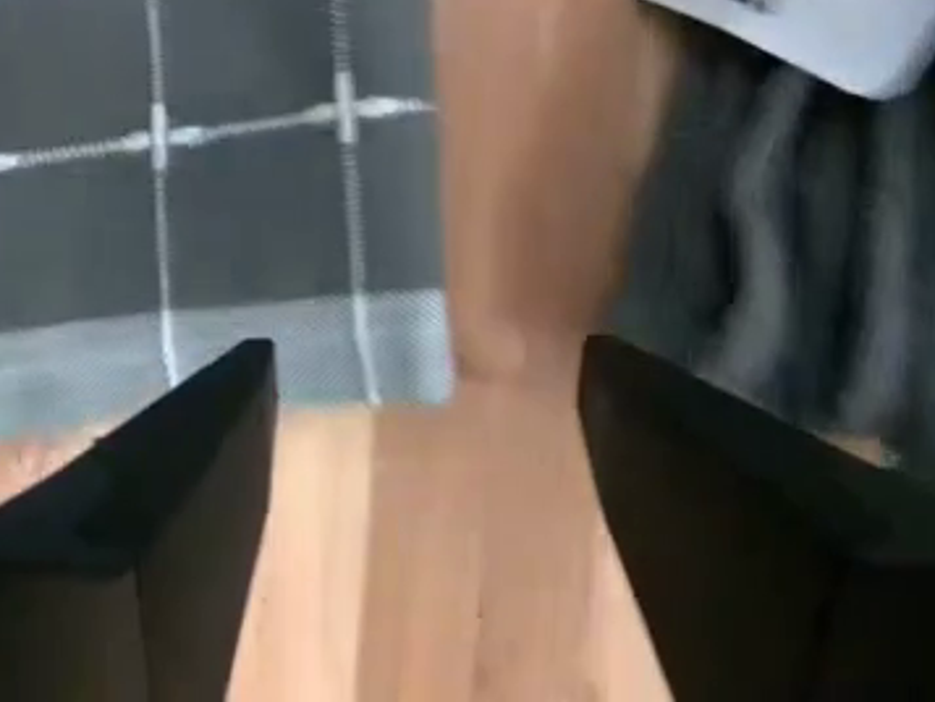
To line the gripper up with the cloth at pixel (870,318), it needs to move 66 mm right.
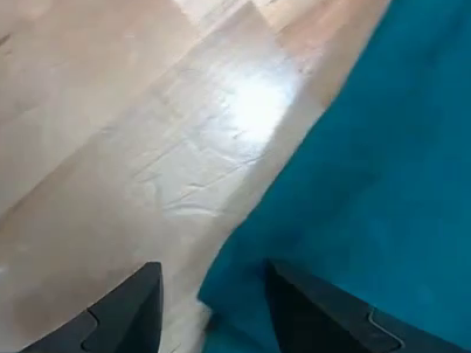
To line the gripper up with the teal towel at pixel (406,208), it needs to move 68 mm right.
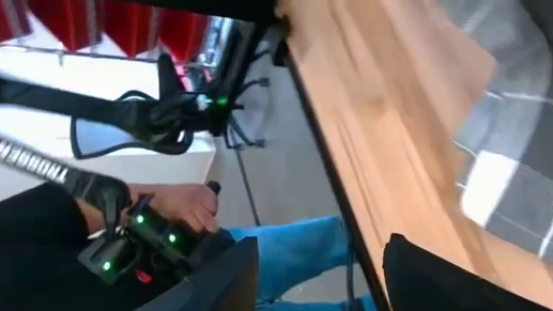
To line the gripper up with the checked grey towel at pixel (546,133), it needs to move 131 mm right.
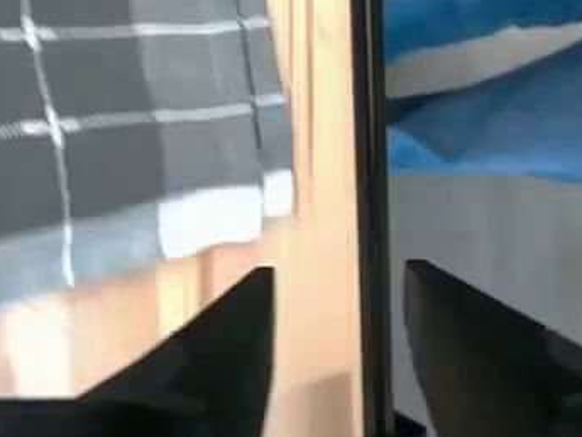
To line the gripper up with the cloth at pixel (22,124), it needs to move 95 mm left.
